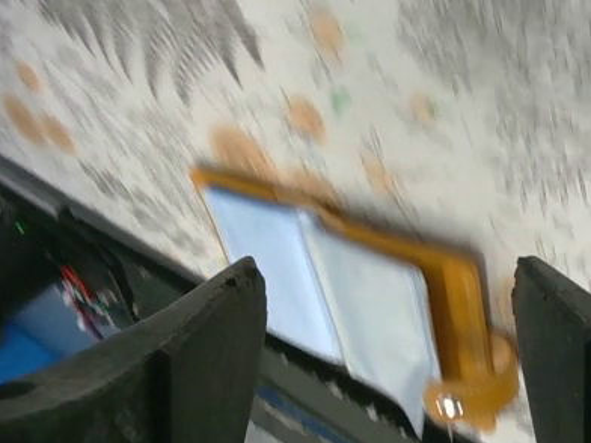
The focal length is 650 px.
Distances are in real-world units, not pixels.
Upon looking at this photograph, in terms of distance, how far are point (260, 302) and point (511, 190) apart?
9.9 cm

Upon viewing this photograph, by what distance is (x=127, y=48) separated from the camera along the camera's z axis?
30.7 centimetres

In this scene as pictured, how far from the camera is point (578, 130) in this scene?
172 millimetres

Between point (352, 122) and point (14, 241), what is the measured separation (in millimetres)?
375

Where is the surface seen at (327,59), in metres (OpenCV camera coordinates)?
(0.012, -0.056, 0.223)

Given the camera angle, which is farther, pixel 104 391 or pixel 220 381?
pixel 220 381

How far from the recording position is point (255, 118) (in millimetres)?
272

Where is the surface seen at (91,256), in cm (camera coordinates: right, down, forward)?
(-14.4, 2.5, 49.5)

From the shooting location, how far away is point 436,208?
231 mm

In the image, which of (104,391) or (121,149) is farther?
(121,149)

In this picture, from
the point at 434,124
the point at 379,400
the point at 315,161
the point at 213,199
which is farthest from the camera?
the point at 379,400

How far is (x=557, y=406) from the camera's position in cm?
10.7

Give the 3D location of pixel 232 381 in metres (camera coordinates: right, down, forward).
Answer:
(-0.011, 0.029, 0.123)

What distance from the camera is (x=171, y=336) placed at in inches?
4.00

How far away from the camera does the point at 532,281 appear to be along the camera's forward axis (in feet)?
0.411

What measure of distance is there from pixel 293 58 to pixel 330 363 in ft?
0.641

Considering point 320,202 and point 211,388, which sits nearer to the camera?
point 211,388

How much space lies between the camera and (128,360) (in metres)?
0.092

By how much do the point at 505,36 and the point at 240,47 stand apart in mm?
113

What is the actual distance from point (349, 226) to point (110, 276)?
279 millimetres

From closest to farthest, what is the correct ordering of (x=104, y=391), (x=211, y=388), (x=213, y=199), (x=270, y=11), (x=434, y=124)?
(x=104, y=391)
(x=211, y=388)
(x=434, y=124)
(x=270, y=11)
(x=213, y=199)

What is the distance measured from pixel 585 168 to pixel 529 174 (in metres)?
0.019

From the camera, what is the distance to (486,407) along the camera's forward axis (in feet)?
0.797
